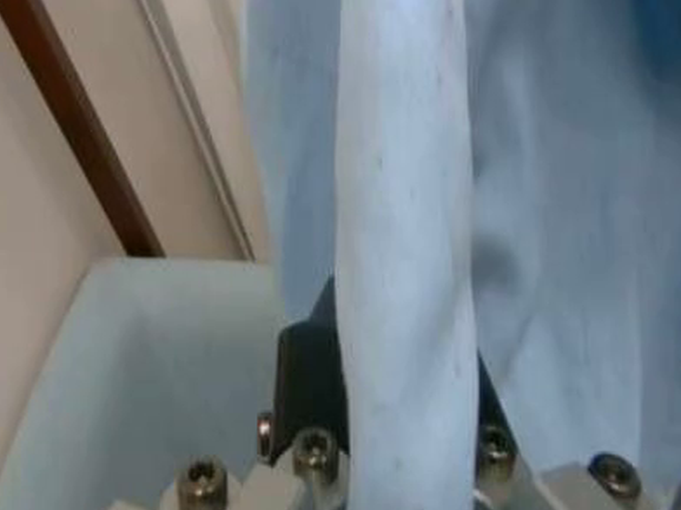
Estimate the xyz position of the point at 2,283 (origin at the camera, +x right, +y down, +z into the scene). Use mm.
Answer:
(-365, 23, 587)

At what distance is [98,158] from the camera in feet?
2.318

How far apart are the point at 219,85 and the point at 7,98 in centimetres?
52.5

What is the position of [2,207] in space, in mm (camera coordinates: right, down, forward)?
(-370, -39, 599)

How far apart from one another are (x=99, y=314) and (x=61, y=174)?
142mm

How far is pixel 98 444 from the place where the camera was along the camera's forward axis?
599mm

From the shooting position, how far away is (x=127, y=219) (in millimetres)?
757

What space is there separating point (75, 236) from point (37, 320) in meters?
0.109

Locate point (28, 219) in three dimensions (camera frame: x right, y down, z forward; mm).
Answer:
(-363, -31, 638)

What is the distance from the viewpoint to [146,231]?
2.543ft

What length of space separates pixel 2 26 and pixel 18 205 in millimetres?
150

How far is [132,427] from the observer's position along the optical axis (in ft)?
2.121

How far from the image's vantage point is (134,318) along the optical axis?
0.696 m

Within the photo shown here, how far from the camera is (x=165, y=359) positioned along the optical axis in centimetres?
71.9

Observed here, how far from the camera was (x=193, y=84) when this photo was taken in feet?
3.641

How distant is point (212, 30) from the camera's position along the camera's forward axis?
1064mm
